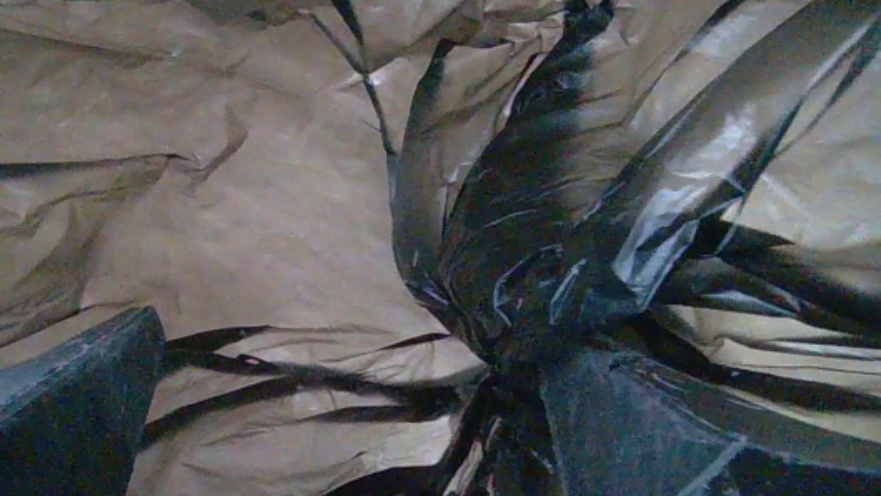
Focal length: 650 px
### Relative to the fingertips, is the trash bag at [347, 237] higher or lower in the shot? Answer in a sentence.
In the shot, the trash bag at [347, 237] appears higher than the fingertips.

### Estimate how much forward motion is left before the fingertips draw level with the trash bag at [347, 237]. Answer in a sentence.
Depth-wise, along the approach, the trash bag at [347, 237] lies in front of the fingers by 6.6 centimetres.

